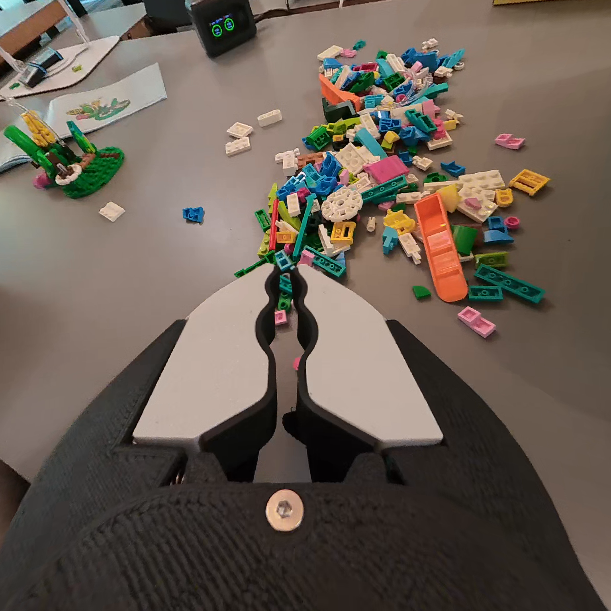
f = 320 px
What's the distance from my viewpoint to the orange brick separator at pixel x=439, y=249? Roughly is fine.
Approximately 19 cm.
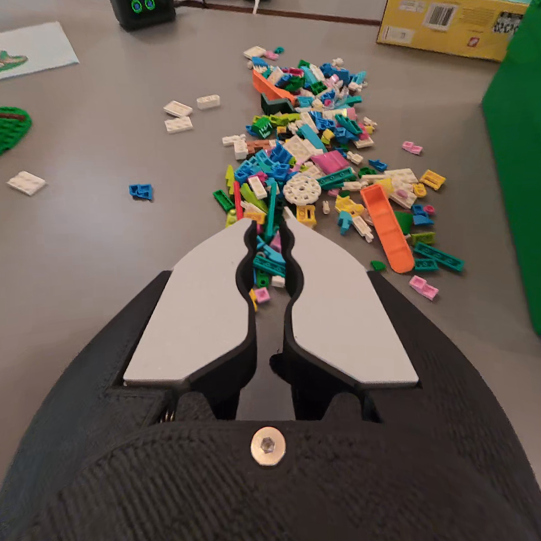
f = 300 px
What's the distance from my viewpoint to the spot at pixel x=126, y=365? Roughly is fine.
Approximately 7 cm.
